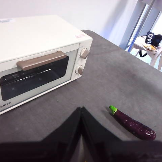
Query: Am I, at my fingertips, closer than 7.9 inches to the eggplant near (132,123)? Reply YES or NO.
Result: NO
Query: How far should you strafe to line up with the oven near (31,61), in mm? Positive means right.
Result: -122
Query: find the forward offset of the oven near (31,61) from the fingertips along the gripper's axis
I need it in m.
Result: 0.263
